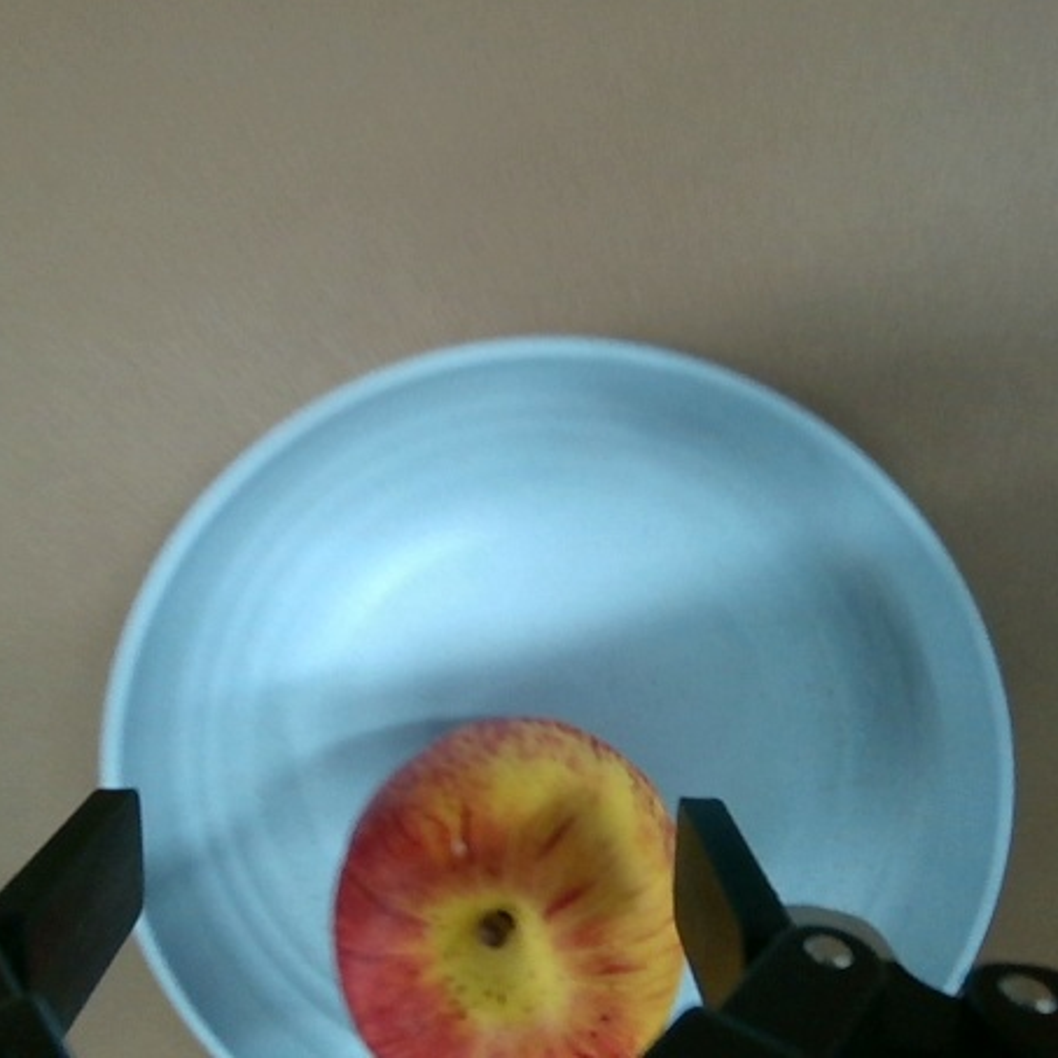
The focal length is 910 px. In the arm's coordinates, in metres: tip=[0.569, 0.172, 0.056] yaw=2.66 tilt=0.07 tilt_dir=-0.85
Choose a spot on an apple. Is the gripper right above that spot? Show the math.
Apple: at (503, 893)
Spot straight below the gripper: (410, 849)
Error right in the picture: about 0.018 m
Error up in the picture: about -0.008 m
Picture right, in the arm's axes = (cos(yaw), sin(yaw)) = (cos(2.66), sin(2.66)) = (-0.886, 0.463)
Picture up, in the arm's axes = (-sin(yaw), cos(yaw)) = (-0.463, -0.886)
Move = error right * picture right + error up * picture up = 0.018 * (-0.886, 0.463) + (-0.008) * (-0.463, -0.886) = (-0.012, 0.015) m
Goal = tip + move = (0.569, 0.172) + (-0.012, 0.015) = (0.557, 0.187) m
Distance to move = sqrt((-0.012)^2 + 0.015^2) = 0.019 m
Lined up (within 0.02 m)? 0.019 < 0.02, so yes
